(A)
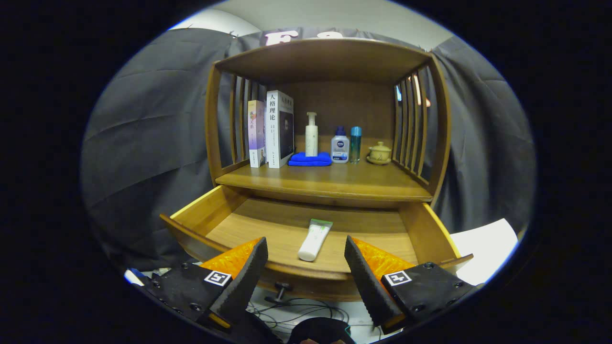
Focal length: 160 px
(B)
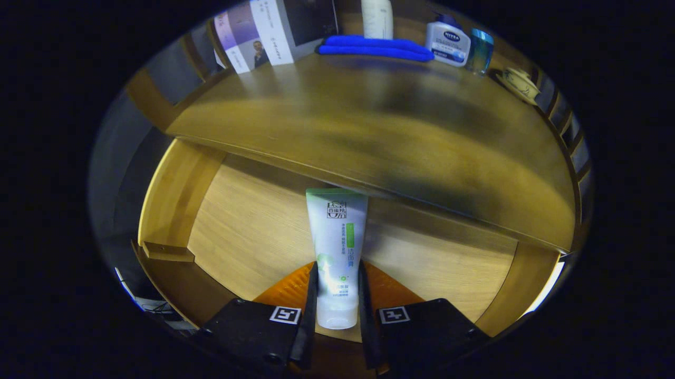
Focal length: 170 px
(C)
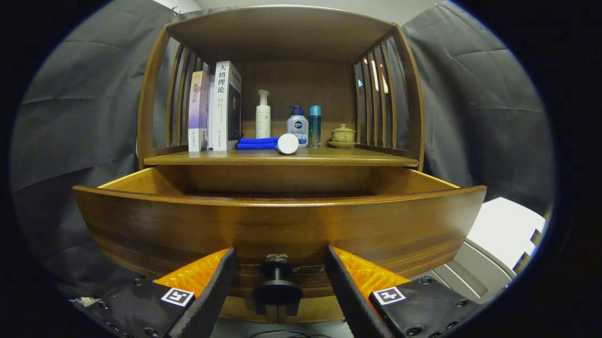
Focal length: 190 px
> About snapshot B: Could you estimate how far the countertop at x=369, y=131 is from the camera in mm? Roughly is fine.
88 millimeters.
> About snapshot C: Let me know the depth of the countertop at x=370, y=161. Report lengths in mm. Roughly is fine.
306 millimeters.
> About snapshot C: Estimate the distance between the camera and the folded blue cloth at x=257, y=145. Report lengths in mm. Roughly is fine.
455 millimeters.
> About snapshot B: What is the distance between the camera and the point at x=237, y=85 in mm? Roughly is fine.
134 millimeters.
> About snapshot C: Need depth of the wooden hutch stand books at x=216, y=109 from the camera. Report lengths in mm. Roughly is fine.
389 millimeters.
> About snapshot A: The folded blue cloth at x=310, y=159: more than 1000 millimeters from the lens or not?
No.
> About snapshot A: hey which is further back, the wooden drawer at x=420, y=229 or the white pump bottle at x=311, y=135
The white pump bottle.
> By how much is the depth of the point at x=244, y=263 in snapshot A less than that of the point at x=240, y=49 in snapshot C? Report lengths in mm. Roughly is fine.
359 millimeters.
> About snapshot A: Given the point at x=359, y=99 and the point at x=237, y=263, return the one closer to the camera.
The point at x=237, y=263.
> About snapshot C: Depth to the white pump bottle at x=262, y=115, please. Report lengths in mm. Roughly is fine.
504 millimeters.
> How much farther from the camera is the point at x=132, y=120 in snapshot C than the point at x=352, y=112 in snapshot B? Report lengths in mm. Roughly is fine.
480 millimeters.
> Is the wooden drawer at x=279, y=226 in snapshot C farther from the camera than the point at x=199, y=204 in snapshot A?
No.
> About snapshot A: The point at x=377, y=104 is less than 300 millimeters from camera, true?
No.
